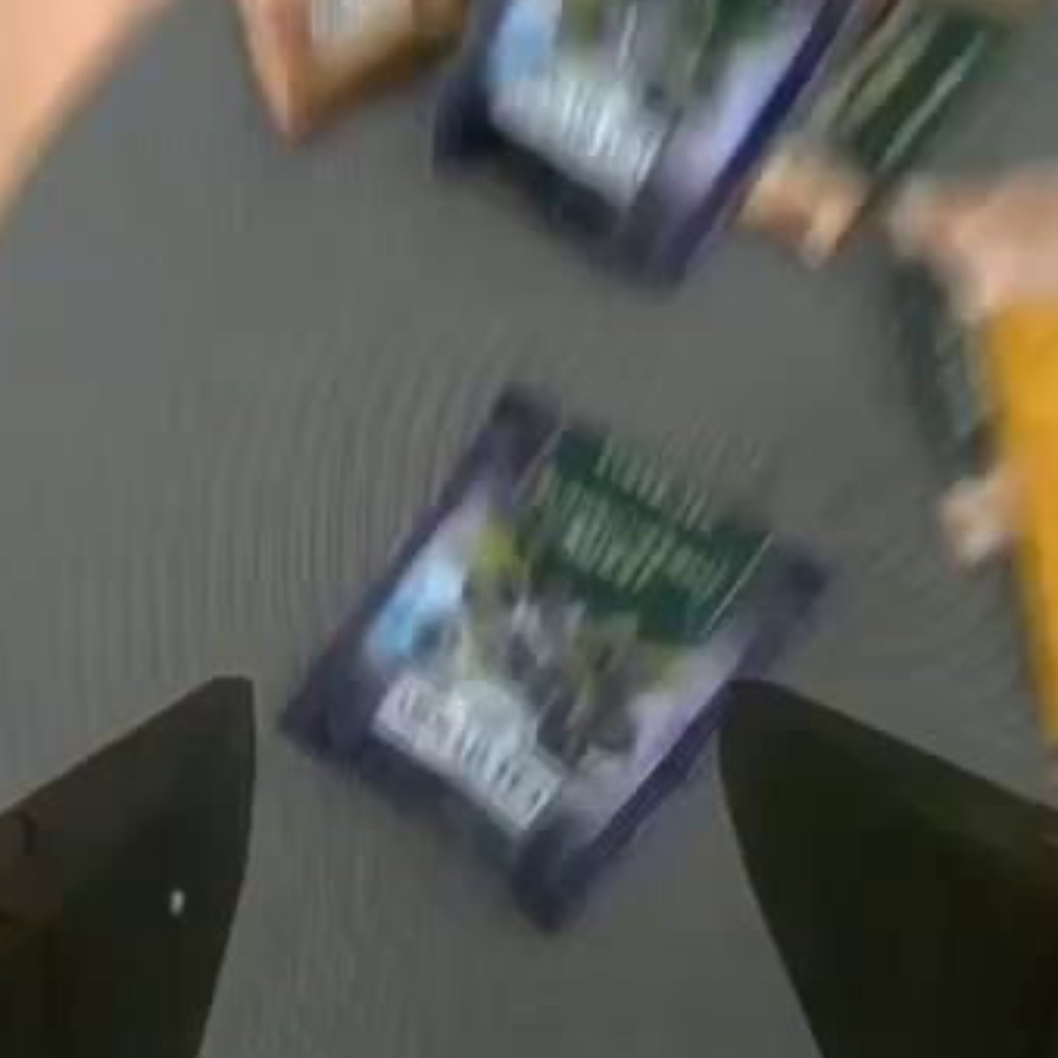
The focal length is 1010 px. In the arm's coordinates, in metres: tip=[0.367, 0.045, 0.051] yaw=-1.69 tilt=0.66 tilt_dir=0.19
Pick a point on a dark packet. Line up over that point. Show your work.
Dark packet: pixel (553, 650)
Going straight down, the gripper lands at: (554, 757)
Gap right in the picture ≈ 0.001 m
Gap up in the picture ≈ 0.018 m
Picture right, in the arm's axes = (cos(yaw), sin(yaw)) = (cos(-1.69), sin(-1.69)) = (-0.119, -0.993)
Picture up, in the arm's axes = (-sin(yaw), cos(yaw)) = (0.993, -0.119)
Move = gap right * picture right + gap up * picture up = 0.001 * (-0.119, -0.993) + 0.018 * (0.993, -0.119) = (0.018, -0.003) m
Goal = tip + move = (0.367, 0.045) + (0.018, -0.003) = (0.385, 0.042) m
Distance to move = sqrt(0.018^2 + (-0.003)^2) = 0.018 m
Lined up to begin with (within 0.02 m)? 0.018 < 0.02, so yes
